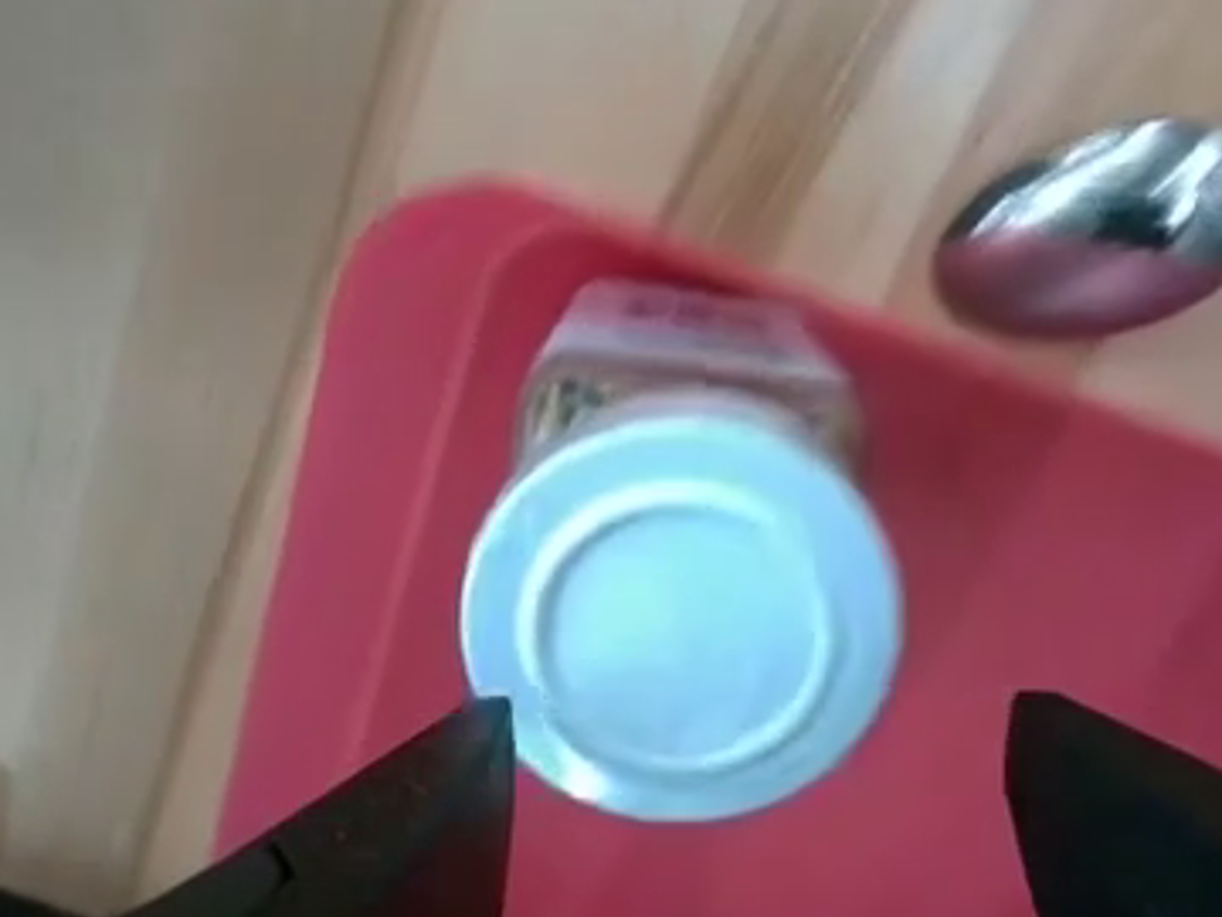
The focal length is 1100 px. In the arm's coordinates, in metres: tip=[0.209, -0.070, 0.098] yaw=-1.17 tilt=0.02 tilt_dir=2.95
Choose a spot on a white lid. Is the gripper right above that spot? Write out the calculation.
White lid: pixel (680, 616)
Spot straight below the gripper: (760, 727)
Error right in the image ≈ -0.008 m
Error up in the image ≈ 0.012 m
Image right, in the arm's axes = (cos(yaw), sin(yaw)) = (cos(-1.17), sin(-1.17)) = (0.390, -0.921)
Image up, in the arm's axes = (-sin(yaw), cos(yaw)) = (0.921, 0.390)
Move = error right * image right + error up * image up = -0.008 * (0.390, -0.921) + 0.012 * (0.921, 0.390) = (0.008, 0.012) m
Goal = tip + move = (0.209, -0.070) + (0.008, 0.012) = (0.217, -0.058) m
Distance to move = sqrt(0.008^2 + 0.012^2) = 0.014 m
Lined up (within 0.02 m)? 0.014 < 0.02, so yes
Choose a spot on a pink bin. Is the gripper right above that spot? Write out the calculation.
Pink bin: pixel (1162, 636)
Spot straight below the gripper: (760, 727)
Error right in the image ≈ 0.093 m
Error up in the image ≈ -0.043 m (as if seen from straight overhead; perspective puts the point's pixel above the landing spot)
Image right, in the arm's axes = (cos(yaw), sin(yaw)) = (cos(-1.17), sin(-1.17)) = (0.390, -0.921)
Image up, in the arm's axes = (-sin(yaw), cos(yaw)) = (0.921, 0.390)
Move = error right * image right + error up * image up = 0.093 * (0.390, -0.921) + (-0.043) * (0.921, 0.390) = (-0.003, -0.102) m
Goal = tip + move = (0.209, -0.070) + (-0.003, -0.102) = (0.206, -0.172) m
Distance to move = sqrt((-0.003)^2 + (-0.102)^2) = 0.102 m
Lined up (within 0.02 m)? 0.102 >= 0.02, so no
